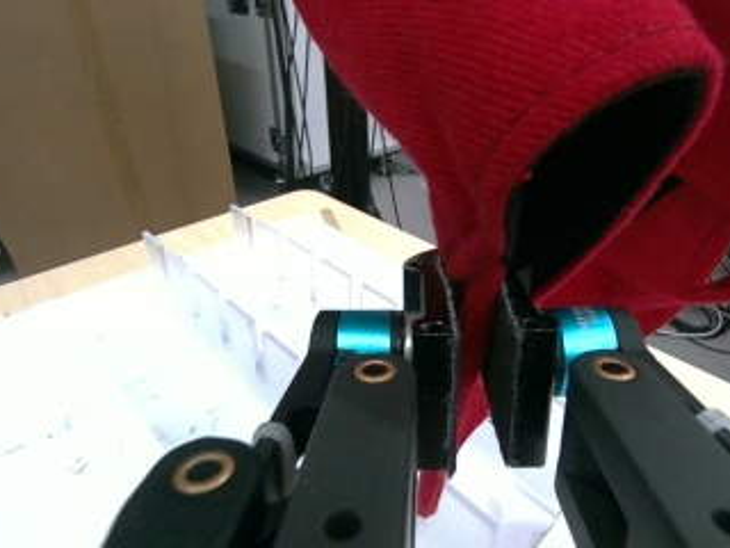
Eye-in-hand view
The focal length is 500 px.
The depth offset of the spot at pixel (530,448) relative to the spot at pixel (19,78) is -136.0 centimetres.
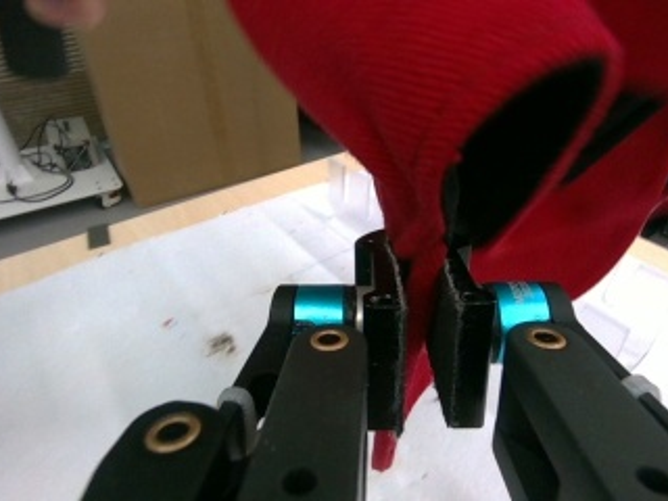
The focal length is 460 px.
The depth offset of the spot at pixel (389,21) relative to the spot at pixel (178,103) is -164.7 centimetres.
